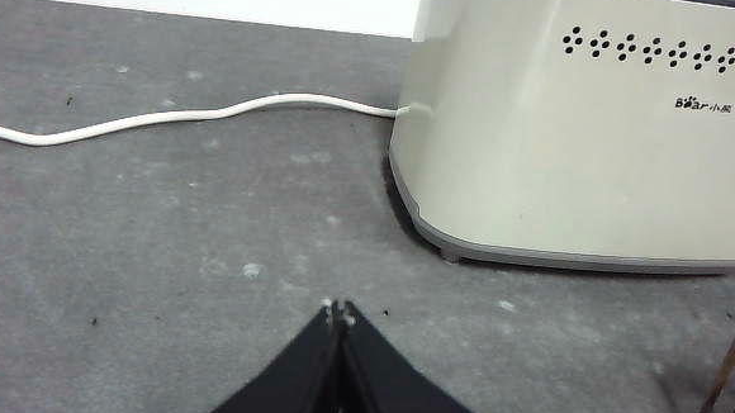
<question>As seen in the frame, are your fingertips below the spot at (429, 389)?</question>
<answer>no</answer>
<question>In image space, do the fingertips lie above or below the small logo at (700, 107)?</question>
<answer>below</answer>
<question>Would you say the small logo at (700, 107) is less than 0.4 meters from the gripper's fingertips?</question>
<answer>yes</answer>
